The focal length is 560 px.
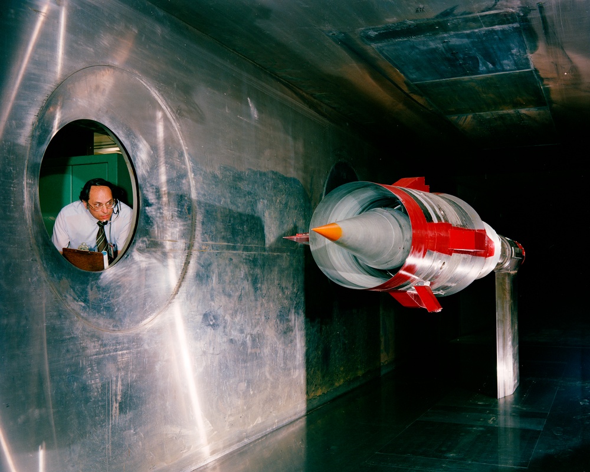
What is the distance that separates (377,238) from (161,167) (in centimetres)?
138

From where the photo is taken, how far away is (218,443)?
3830 mm

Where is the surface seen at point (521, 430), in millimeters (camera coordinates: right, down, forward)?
(1755, 1504, 4309)

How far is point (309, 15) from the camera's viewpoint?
360cm

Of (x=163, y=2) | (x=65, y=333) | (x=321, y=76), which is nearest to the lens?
(x=65, y=333)

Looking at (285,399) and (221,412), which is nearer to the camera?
(221,412)

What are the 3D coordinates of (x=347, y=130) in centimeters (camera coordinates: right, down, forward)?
(58, -118, 621)

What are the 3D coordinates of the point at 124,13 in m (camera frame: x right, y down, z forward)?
(-0.97, -1.27, 3.18)

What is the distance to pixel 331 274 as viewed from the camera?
3688 millimetres

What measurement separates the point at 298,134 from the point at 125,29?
222 cm

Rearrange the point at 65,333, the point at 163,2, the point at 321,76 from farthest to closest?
1. the point at 321,76
2. the point at 163,2
3. the point at 65,333

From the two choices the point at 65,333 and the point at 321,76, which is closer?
the point at 65,333

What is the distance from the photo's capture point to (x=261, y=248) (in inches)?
176

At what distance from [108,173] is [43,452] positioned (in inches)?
78.2

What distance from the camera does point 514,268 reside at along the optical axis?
5.73 metres

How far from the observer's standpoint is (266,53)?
4230 millimetres

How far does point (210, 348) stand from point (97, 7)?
7.28 feet

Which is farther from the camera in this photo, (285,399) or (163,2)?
(285,399)

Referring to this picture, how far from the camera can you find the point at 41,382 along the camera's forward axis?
2.60 m

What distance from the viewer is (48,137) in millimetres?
2670

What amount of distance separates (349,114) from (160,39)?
9.45 feet

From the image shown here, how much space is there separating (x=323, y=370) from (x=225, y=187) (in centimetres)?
230

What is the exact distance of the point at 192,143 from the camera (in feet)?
12.1
